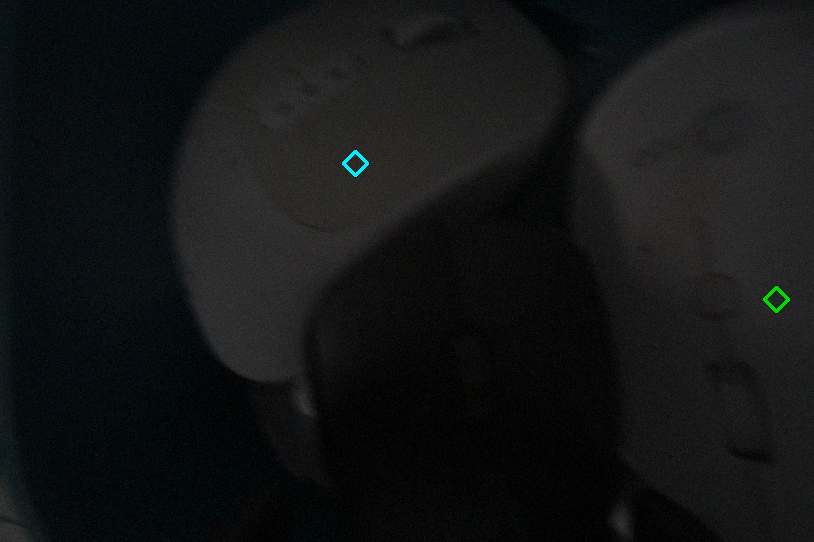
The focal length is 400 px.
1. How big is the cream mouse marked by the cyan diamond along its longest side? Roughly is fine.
92mm
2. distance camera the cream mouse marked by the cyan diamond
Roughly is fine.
76mm
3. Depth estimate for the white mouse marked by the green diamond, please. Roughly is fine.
68mm
